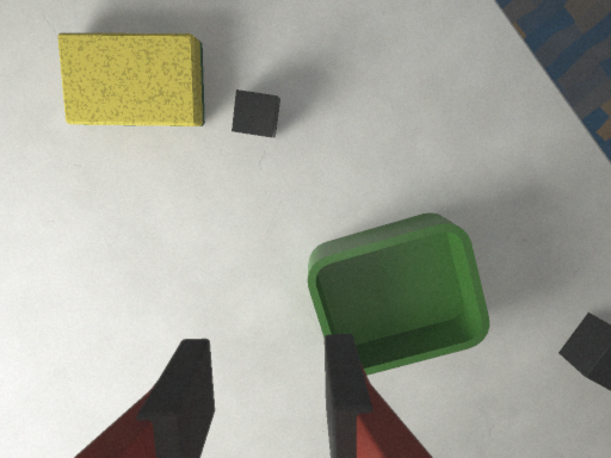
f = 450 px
How far is the tray near (400,291) located from the sponge near (133,79)? Use meters.

0.246

Which has more distance from the camera: the tray near (400,291) or the cube near (255,113)?

tray

Is the point at (176,16) nearer than 0.1 m to the camera or not?

no

Given 0.3 m, is the point at (79,350) nearer the camera than that?

no

